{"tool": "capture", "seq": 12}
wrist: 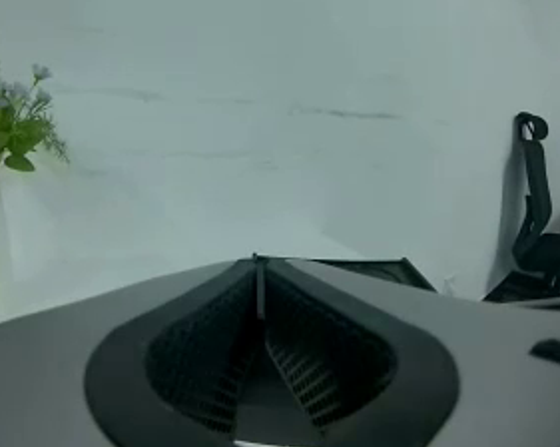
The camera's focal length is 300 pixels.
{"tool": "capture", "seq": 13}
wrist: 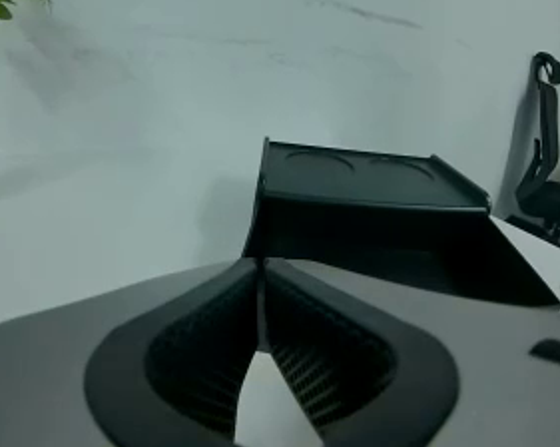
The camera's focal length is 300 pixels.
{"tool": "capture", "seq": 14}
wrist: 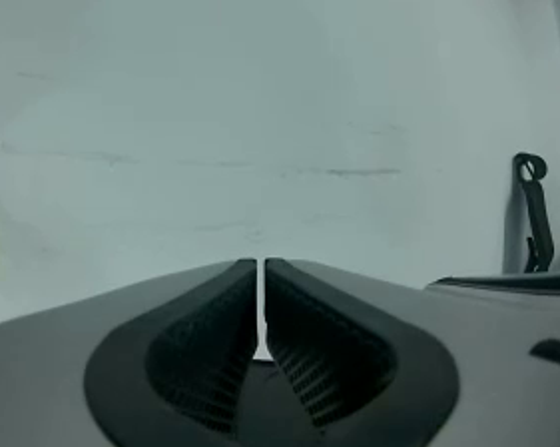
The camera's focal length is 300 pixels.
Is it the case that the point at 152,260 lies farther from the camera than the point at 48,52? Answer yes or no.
yes
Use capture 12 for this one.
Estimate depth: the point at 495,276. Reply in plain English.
Roughly 1.735 m from the viewpoint.
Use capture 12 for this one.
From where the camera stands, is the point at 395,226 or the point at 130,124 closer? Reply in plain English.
The nearer one is the point at 130,124.
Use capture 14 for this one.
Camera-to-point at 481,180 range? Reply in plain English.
The point at 481,180 sits about 1.164 m away.
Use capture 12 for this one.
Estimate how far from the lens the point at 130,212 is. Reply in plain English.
0.504 m, roughly.
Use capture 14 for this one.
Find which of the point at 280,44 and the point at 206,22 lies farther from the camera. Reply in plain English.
the point at 280,44
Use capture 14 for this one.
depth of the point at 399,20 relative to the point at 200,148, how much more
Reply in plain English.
0.241 m farther.
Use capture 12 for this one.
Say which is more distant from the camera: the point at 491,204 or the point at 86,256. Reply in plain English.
The point at 491,204, by depth.
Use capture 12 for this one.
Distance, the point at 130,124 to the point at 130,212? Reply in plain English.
Just about 0.155 m.
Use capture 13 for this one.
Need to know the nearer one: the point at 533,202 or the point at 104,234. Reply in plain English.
Pretty sure it's the point at 104,234.
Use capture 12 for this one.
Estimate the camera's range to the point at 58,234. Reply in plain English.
I'd say 0.451 m.
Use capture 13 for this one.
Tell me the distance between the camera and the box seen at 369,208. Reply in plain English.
The depth is 0.278 m.
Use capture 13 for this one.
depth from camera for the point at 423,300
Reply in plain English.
I'd say 0.087 m.
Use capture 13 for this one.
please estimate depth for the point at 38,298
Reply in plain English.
That's 0.226 m.
